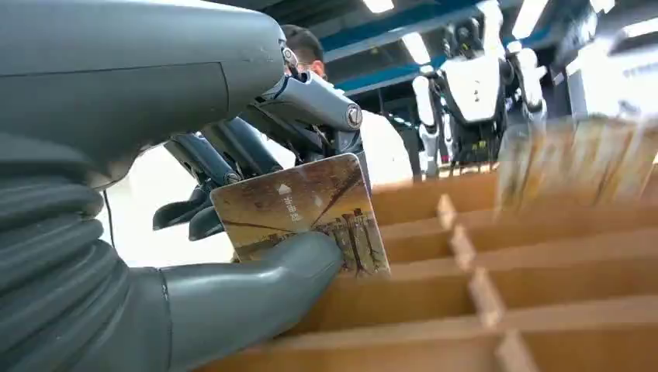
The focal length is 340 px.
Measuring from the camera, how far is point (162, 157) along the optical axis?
58.5 centimetres

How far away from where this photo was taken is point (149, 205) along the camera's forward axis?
1.863 feet
